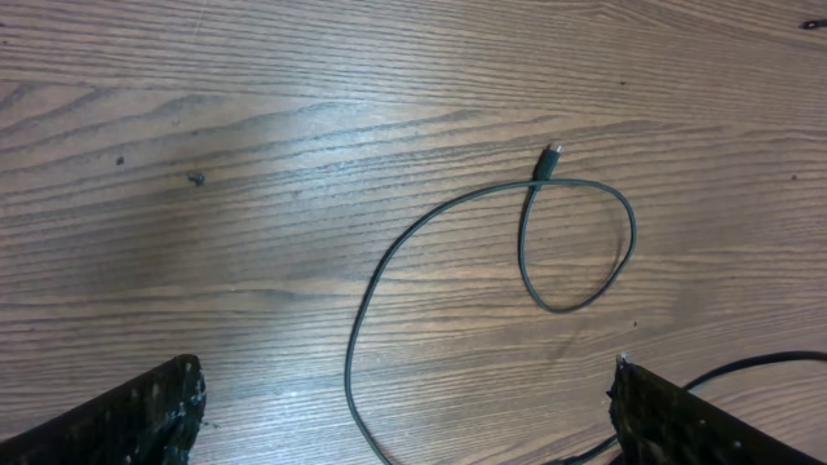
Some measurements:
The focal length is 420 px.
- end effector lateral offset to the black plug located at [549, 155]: 10.8 centimeters right
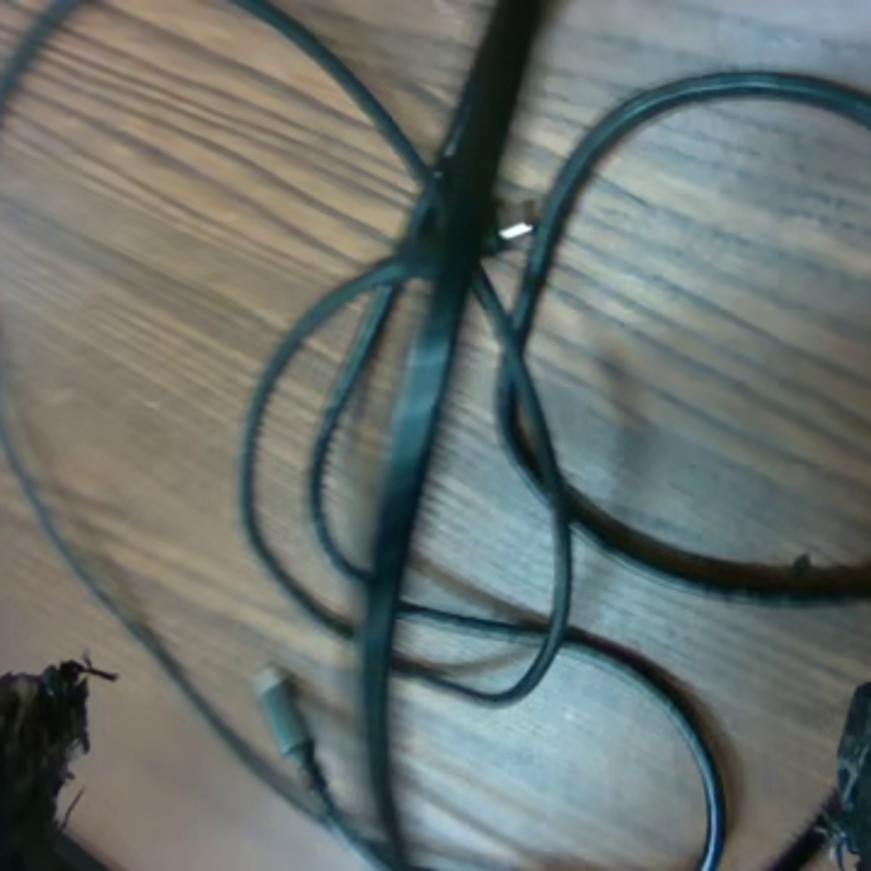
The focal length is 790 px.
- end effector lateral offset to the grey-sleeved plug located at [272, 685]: 6.6 centimeters left
